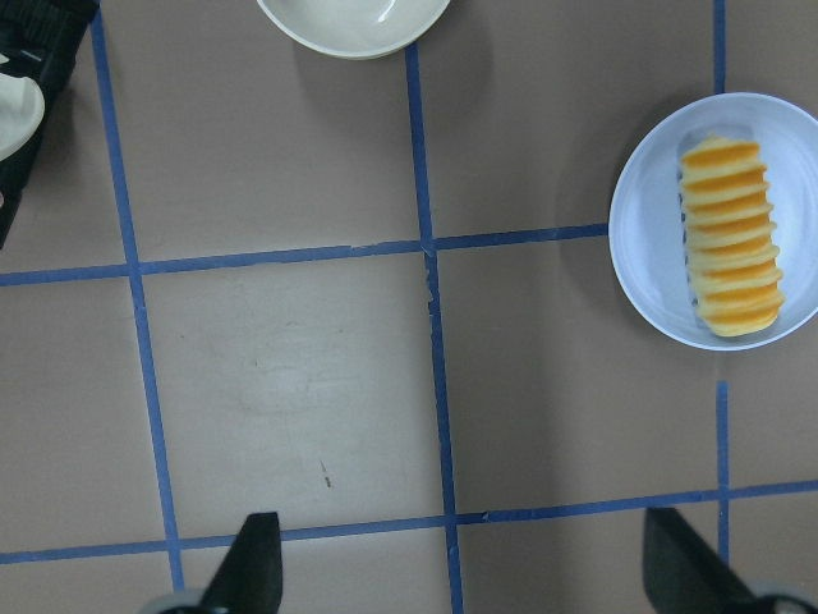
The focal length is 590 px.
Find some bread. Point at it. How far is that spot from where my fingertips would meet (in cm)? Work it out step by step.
Where the fingertips would meet: at (458, 522), depth: about 16.0 cm
Bread: at (734, 275), depth: about 44.9 cm
Ahead = object depth - fingertip depth = 44.9 - 16.0 = 28.9 cm
Right of the fingertips: about 23.2 cm
Down from the fingertips: about -8.3 cm
Straight-line distance = sqrt(ahead^2 + right^2 + down^2) = sqrt(28.9^2 + 23.2^2 + (-8.3)^2) = 38.0 cm
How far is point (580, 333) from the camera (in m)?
0.498
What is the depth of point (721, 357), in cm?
50.5
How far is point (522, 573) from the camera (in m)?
0.526
